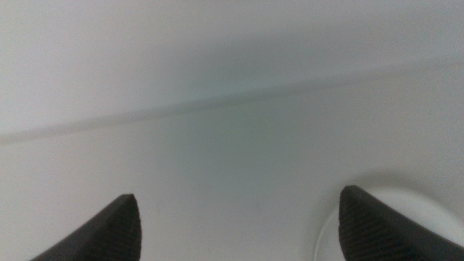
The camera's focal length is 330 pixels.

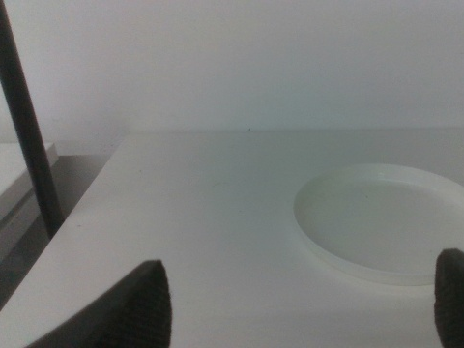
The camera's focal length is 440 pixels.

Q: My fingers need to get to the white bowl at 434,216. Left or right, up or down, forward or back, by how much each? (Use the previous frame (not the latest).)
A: Right: 23.9cm / down: 17.3cm / forward: 22.7cm.
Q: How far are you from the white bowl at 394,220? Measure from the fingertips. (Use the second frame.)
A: 31.7cm.
